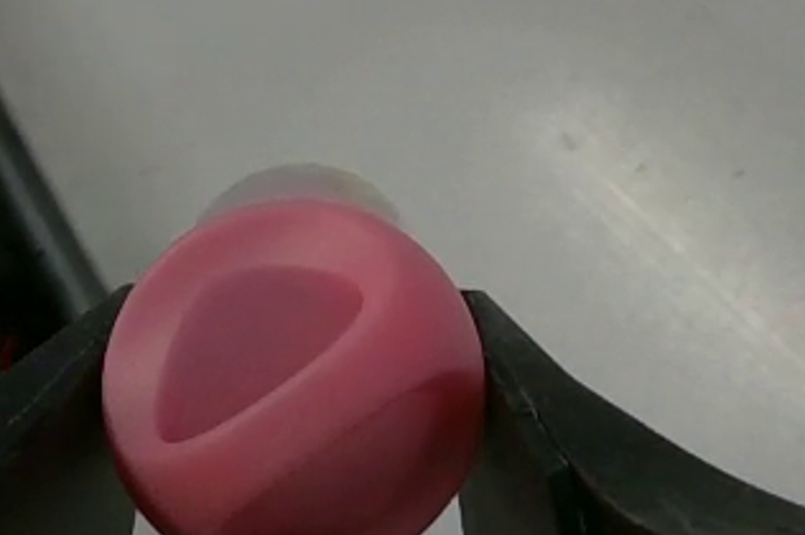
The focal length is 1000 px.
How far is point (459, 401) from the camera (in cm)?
10.6
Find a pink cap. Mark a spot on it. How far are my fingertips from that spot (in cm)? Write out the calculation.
Where the fingertips would meet: at (301, 310), depth ≈ 14.9 cm
Pink cap: at (294, 431), depth ≈ 9.8 cm
Forward = object depth − fingertip depth = 9.8 − 14.9 = -5.1 cm
Right of the fingertips ≈ 0.1 cm
Down from the fingertips ≈ 0.5 cm
Straight-line distance = √(forward² + right² + down²) = √((-5.1)² + 0.1² + 0.5²) = 5.1 cm
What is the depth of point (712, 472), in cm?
8.1
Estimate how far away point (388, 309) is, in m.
0.10
